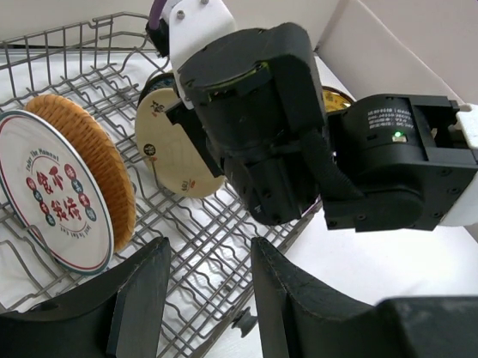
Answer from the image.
| gripper tip distance to the white plate seen at x=51, y=188 | 25 centimeters |
